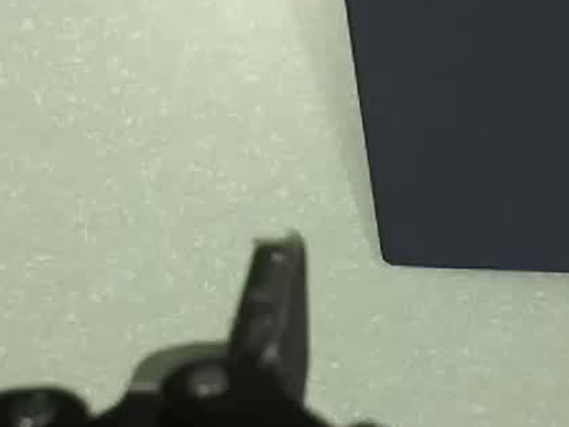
estimated 3D distance, the point at (6, 112) to the point at (486, 394) (inches) ... 13.9
the point at (486, 394) z-depth (inches) ... 26.1
depth of the point at (534, 136) (inches) ... 21.4
depth reading for the point at (365, 319) (inches) ... 25.6
camera-to-point at (11, 340) distance (inches) ... 27.1
